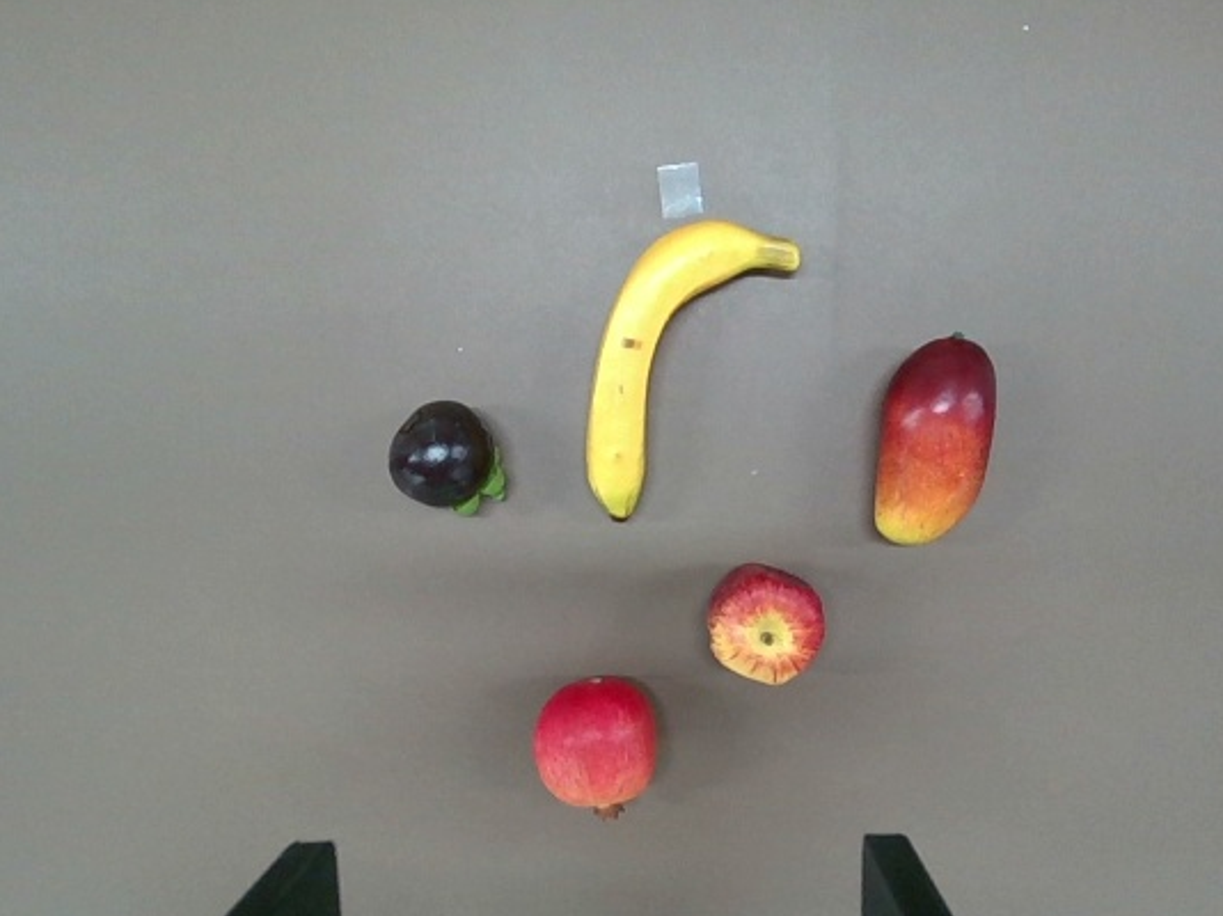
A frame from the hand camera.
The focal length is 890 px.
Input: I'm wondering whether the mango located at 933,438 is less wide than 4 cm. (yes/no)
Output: No.
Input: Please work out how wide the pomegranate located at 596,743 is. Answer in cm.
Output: About 7 cm.
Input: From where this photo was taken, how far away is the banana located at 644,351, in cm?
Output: About 51 cm.
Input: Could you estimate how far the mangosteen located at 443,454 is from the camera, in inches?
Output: About 20 in.
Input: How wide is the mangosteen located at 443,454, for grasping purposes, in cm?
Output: About 6 cm.
